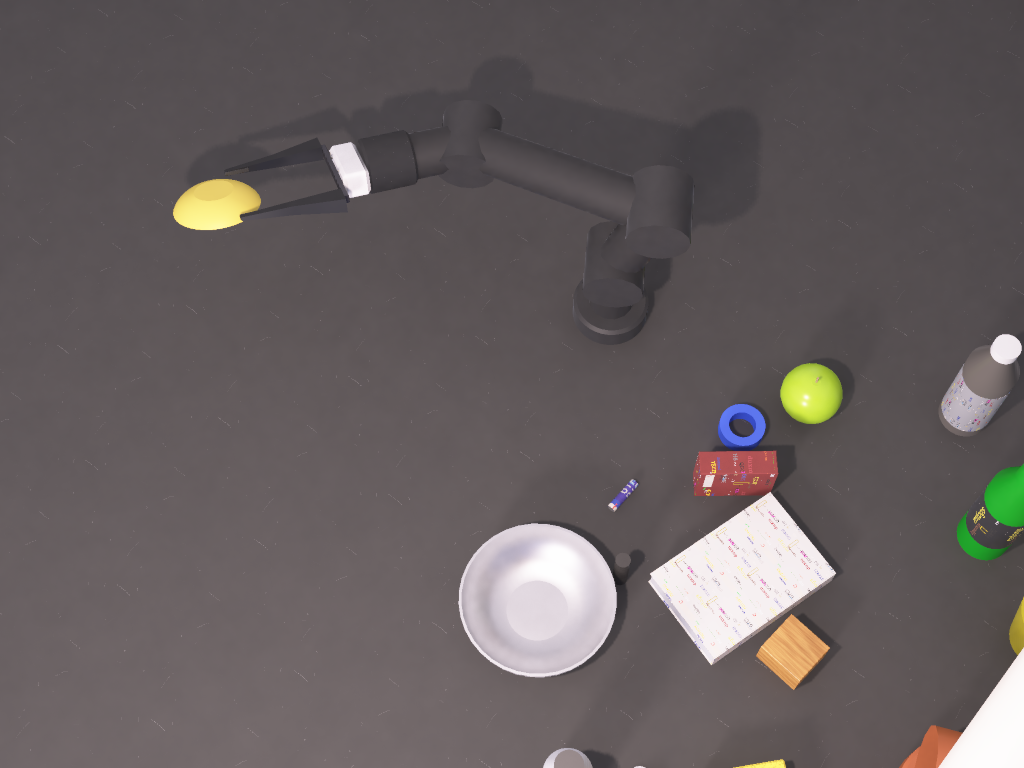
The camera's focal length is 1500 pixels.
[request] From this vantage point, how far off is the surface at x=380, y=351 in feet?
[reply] Maybe 6.0 feet.
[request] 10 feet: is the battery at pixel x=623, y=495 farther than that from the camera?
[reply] No.
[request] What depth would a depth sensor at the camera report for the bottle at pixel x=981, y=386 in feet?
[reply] Looks like 5.4 feet.
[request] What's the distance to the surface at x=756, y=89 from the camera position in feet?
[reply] That's 6.5 feet.
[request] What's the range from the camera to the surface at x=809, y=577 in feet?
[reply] It's roughly 5.5 feet from the lens.
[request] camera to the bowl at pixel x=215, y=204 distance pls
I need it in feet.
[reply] The depth is 5.4 feet.
